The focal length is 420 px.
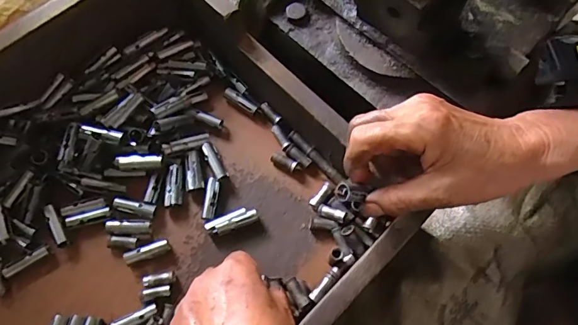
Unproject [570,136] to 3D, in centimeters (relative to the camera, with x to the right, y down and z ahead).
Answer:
(17.8, -1.6, 26.7)

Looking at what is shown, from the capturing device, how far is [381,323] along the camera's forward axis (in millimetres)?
344

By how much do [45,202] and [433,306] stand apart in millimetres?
336

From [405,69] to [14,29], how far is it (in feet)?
1.069

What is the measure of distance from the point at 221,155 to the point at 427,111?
0.201 metres

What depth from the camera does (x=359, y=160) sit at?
0.283 metres

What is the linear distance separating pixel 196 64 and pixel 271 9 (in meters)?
0.090

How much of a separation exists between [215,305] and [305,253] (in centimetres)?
12.1

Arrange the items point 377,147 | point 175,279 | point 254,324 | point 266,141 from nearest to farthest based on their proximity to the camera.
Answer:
point 254,324, point 377,147, point 175,279, point 266,141

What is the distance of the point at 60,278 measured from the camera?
354 millimetres

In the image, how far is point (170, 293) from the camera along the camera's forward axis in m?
0.340

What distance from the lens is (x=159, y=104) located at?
38.3 centimetres

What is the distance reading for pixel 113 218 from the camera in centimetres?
36.0

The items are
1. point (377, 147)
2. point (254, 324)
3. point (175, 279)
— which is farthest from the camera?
point (175, 279)

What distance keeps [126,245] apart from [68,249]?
0.161 feet

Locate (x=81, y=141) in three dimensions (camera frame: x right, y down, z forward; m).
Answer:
(-0.181, -0.018, 0.369)

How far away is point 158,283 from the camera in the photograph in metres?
0.342

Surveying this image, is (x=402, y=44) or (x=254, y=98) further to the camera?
(x=254, y=98)

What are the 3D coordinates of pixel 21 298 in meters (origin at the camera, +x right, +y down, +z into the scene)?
(-0.219, 0.111, 0.347)

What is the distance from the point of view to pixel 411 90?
1.229ft

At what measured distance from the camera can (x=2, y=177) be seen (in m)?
0.357

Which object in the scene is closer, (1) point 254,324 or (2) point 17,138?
(1) point 254,324

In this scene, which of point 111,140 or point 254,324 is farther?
point 111,140
